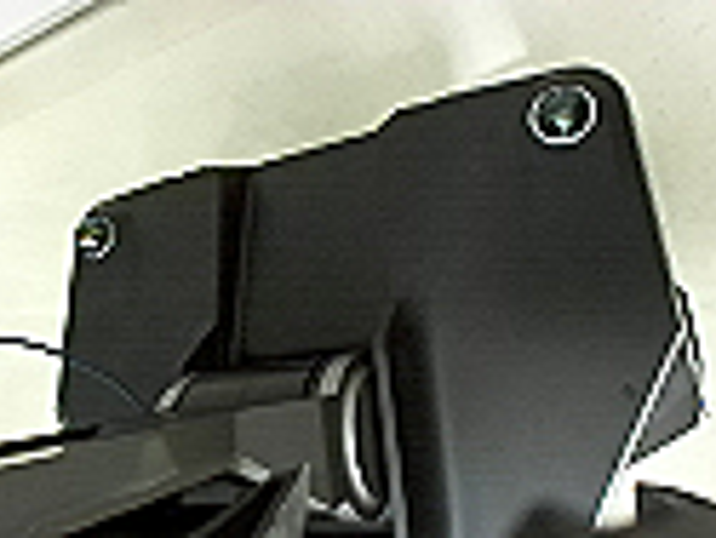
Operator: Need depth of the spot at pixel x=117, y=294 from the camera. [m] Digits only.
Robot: 0.613
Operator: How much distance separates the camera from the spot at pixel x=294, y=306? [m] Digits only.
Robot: 0.536
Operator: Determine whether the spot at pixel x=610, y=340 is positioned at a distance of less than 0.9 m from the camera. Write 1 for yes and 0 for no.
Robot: 1
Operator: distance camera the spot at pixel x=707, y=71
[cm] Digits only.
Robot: 61.7
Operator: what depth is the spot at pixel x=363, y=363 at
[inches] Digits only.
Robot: 15.8
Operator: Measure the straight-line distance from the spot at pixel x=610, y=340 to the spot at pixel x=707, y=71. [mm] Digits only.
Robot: 460
